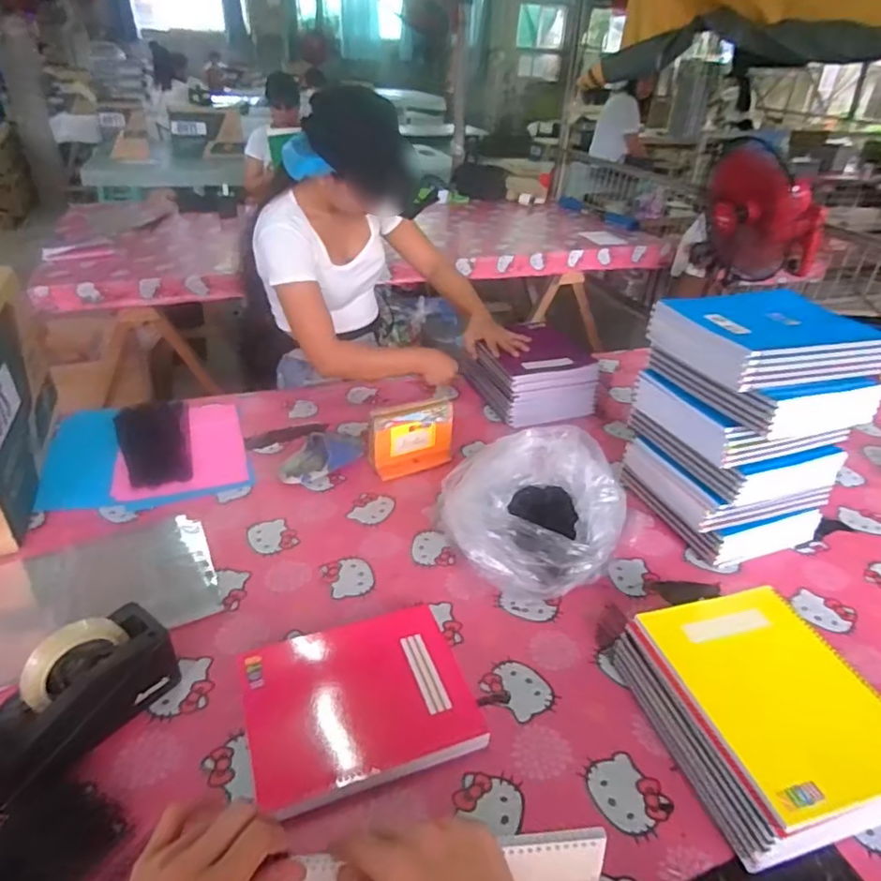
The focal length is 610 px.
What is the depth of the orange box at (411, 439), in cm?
111.5
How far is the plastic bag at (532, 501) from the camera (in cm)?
92.9
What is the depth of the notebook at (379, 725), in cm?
70.9
